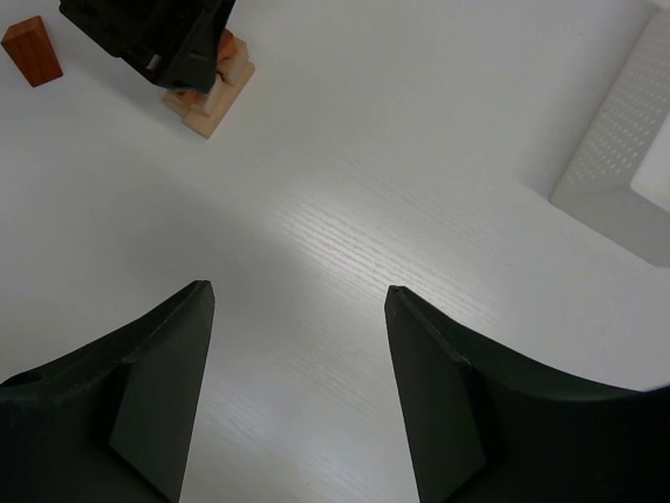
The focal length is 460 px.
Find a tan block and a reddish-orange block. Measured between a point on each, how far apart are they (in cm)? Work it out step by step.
Tan block: at (203, 124), depth: about 39.0 cm
Reddish-orange block: at (26, 42), depth: about 37.7 cm
Difference across the image: about 15.9 cm
Depth difference = 39.0 - 37.7 = 1.3 cm
Total distance = sqrt(difference across the image^2 + depth difference^2) = sqrt(15.9^2 + 1.3^2) = 16.0 cm
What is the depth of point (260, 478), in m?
0.391
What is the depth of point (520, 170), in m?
0.409
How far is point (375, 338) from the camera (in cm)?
39.9
